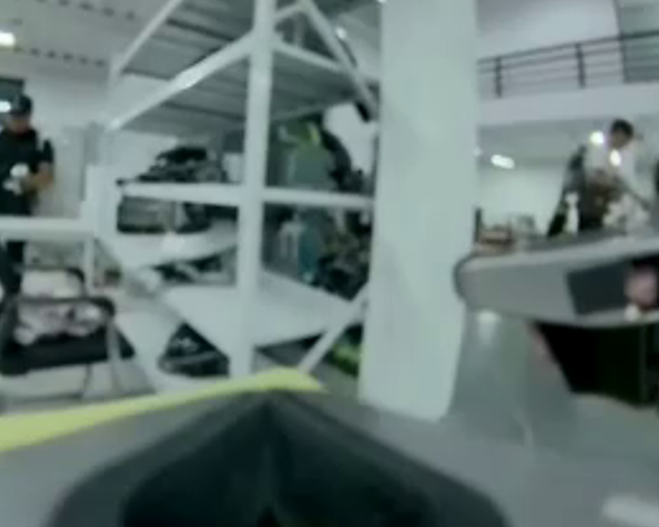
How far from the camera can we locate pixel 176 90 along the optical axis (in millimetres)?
1264

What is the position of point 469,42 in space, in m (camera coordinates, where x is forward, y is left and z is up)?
(1.109, -0.478, 0.699)

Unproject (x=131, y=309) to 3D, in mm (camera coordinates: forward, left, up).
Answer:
(2426, 1346, -348)

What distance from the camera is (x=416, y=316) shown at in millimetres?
1144

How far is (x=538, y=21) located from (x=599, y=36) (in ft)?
3.487

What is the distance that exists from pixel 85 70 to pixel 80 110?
60.5 centimetres

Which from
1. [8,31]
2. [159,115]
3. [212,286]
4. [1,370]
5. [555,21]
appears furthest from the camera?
[555,21]

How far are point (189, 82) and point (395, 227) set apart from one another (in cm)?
86.0

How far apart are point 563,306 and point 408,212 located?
1.003 meters

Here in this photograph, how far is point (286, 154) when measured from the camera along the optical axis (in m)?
1.139

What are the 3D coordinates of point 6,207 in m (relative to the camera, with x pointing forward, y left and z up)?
(2.052, 2.203, 0.323)

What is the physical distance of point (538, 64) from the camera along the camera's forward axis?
224.11 inches

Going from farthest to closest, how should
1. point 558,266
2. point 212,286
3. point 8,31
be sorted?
point 8,31
point 212,286
point 558,266

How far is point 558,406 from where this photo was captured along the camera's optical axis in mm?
1547

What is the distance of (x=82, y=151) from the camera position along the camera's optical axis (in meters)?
4.376

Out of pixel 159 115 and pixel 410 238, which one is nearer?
pixel 410 238

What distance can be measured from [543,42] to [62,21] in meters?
6.943

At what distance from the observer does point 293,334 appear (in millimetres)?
1166

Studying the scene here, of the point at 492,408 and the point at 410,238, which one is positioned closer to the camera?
the point at 410,238

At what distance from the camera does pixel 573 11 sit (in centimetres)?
494.2

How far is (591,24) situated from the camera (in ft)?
15.811

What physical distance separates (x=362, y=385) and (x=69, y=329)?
105.4cm

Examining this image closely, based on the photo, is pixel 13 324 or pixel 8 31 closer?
pixel 13 324
